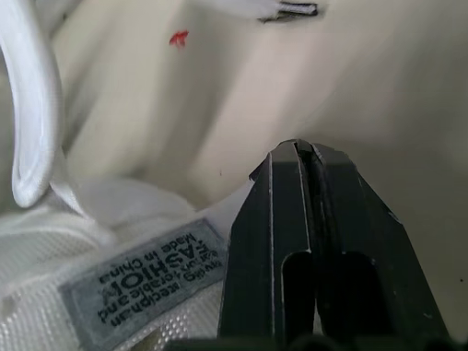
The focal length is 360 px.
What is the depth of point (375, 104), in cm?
10.3
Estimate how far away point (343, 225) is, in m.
0.063
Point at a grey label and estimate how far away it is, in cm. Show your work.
Pixel: (143, 279)
Edge pixels: (73, 326), (222, 238)
Size in the image = sqrt((222 - 73)**2 + (326 - 238)**2) = 173 px
True size ~ 3.6 cm
Distance = focal length * true size / size in the image = 360 * 3.6 / 173 = 7.5 cm
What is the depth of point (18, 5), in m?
0.079
